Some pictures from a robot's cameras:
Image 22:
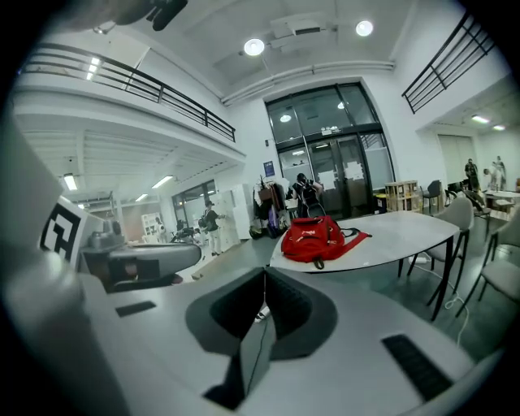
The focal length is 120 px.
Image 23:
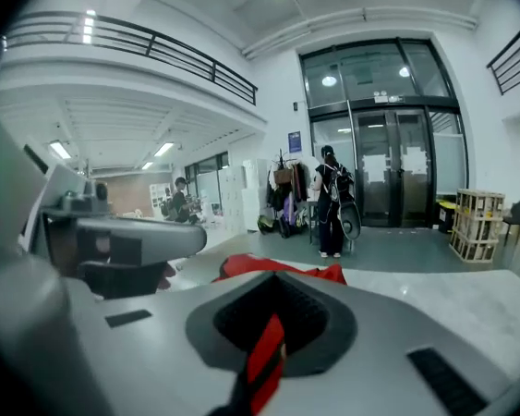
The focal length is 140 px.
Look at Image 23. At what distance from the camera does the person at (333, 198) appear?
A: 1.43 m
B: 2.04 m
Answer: A
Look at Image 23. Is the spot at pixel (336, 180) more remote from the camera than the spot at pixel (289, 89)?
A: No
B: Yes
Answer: A
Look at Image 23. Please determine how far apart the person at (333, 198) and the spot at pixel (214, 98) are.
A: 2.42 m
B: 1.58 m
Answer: A
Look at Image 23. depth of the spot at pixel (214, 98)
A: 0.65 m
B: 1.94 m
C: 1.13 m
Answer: B
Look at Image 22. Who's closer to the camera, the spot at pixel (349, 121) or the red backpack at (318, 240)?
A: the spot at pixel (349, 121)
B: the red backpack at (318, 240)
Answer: B
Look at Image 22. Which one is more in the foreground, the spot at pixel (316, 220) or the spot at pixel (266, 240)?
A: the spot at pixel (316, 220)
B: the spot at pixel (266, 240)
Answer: A
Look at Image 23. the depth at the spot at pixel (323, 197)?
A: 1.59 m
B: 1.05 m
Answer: A
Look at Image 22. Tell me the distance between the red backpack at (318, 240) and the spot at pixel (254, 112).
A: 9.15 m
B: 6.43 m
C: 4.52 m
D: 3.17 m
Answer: C
